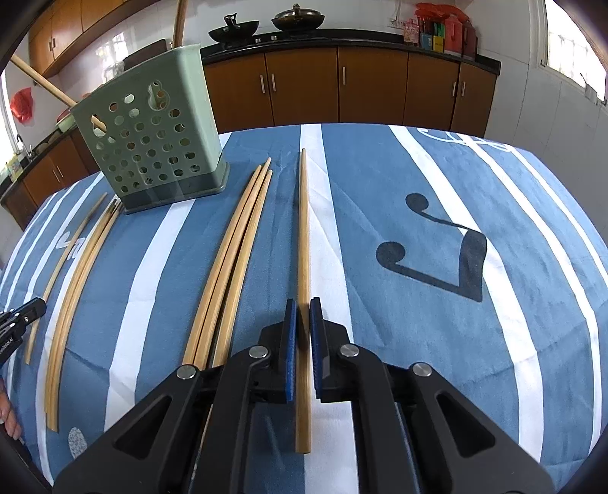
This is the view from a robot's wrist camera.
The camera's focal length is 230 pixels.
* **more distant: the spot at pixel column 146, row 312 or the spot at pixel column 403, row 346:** The spot at pixel column 146, row 312.
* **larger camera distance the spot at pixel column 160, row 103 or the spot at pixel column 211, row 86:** The spot at pixel column 211, row 86.
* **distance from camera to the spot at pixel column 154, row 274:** 15.5cm.
